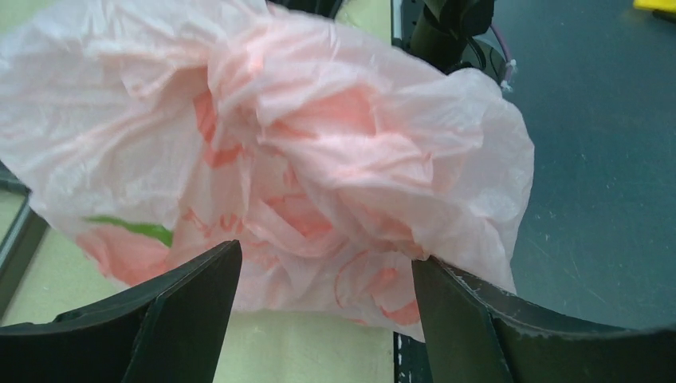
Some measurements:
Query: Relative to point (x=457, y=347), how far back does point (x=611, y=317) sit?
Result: Approx. 233 mm.
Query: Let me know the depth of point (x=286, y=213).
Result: Approx. 148 mm.
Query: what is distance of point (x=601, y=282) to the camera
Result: Approx. 338 mm.
